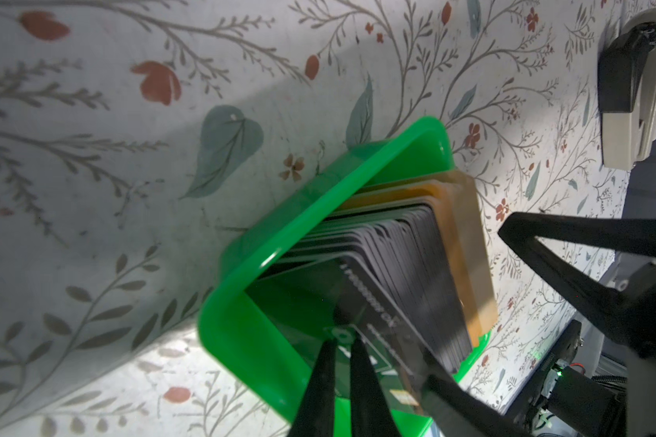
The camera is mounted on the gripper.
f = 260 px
the credit cards seen at x=413, y=255 relative to gripper: Right 2.5 cm, up 3.5 cm and forward 0.9 cm
